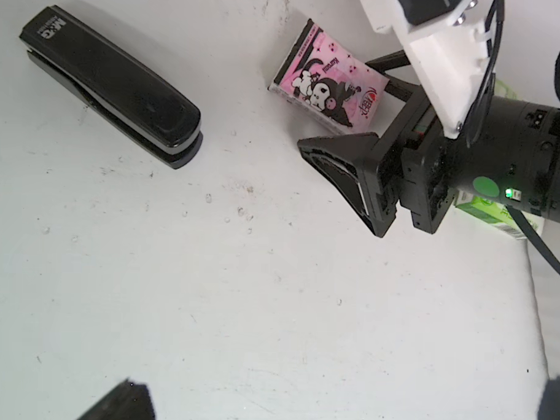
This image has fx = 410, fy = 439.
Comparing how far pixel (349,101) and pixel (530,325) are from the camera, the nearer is pixel (349,101).
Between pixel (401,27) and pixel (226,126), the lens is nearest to pixel (401,27).
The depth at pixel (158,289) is 0.27 m.
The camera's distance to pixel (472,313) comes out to 0.33 m.
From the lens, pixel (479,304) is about 0.33 m away.
